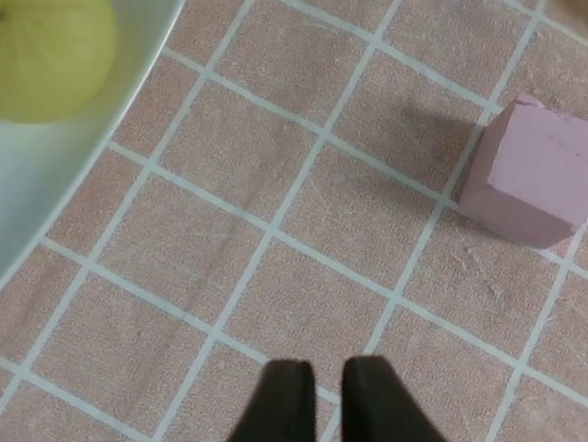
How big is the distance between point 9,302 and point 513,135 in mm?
172

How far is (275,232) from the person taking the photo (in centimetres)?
31.0

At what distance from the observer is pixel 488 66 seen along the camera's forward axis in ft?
1.092

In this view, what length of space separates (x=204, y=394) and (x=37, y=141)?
0.101 metres

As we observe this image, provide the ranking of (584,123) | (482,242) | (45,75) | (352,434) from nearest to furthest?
(352,434) < (45,75) < (584,123) < (482,242)

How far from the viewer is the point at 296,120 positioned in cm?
32.0

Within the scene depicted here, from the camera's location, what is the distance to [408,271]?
31.2cm

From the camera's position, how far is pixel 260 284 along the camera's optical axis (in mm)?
305

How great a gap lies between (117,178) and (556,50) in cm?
16.7

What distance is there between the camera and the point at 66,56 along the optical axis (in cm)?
27.5

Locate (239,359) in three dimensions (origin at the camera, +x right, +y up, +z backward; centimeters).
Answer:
(-1.8, -4.5, -29.9)

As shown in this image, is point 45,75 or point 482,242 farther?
point 482,242

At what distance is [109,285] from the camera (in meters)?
0.300

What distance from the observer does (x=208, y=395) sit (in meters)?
0.295

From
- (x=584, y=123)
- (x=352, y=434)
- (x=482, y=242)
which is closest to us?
(x=352, y=434)

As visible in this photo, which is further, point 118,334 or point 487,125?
point 487,125

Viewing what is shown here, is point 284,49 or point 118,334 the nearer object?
point 118,334

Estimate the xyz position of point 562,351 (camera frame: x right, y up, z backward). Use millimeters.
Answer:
(91, -44, -311)

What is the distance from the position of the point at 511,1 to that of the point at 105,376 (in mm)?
200

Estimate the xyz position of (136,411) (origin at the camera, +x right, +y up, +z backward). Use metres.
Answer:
(-0.050, -0.061, -0.292)

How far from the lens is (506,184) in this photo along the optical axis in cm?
28.6

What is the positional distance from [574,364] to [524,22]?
12.6 centimetres
